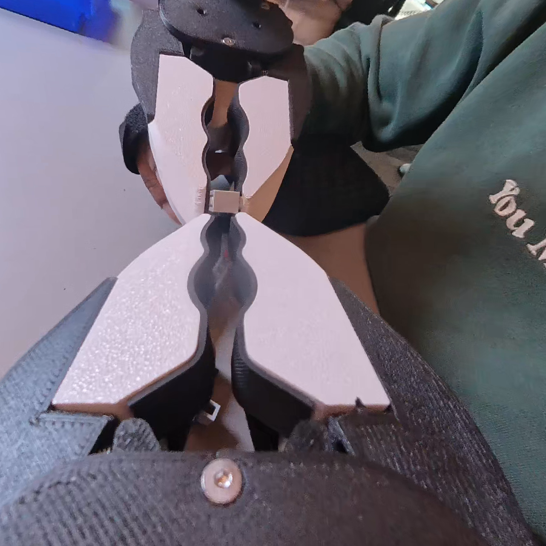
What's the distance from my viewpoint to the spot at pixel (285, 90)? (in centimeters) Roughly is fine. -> ~17 cm
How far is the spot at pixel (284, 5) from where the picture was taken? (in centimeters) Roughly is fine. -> ~83 cm
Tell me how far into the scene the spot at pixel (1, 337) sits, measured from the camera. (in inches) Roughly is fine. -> ~6 in
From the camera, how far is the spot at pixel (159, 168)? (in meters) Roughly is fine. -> ~0.14 m
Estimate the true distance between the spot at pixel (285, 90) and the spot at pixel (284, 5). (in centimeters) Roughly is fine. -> ~89 cm
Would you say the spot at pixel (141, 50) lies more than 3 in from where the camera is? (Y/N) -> Y
